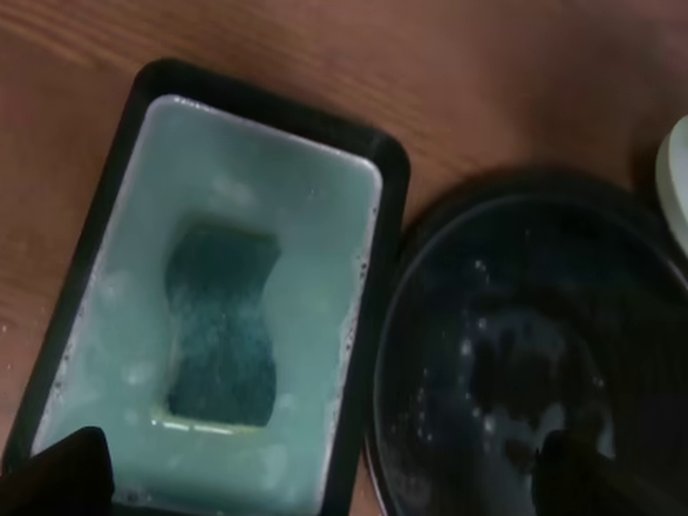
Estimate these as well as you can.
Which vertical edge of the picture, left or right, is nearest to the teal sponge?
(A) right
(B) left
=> B
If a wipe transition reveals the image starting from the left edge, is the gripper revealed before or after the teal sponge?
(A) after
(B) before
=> A
